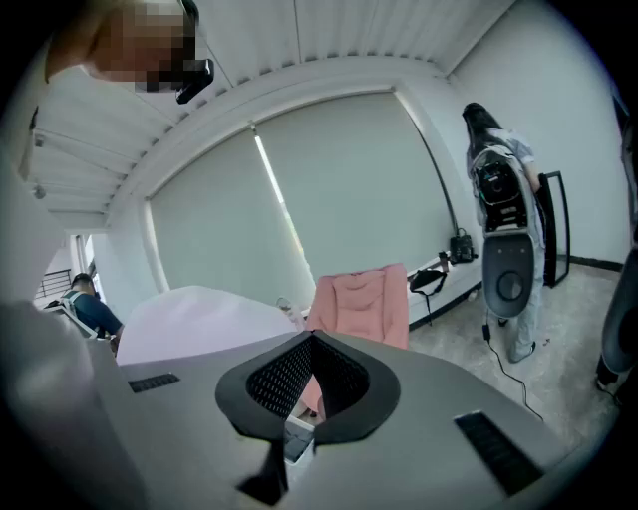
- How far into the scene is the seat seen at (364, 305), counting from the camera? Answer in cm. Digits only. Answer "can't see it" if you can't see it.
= 86
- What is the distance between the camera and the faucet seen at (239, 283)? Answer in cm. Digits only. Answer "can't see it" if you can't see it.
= can't see it
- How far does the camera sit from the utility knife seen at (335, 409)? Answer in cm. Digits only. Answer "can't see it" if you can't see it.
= can't see it
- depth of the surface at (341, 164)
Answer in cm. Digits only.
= 127
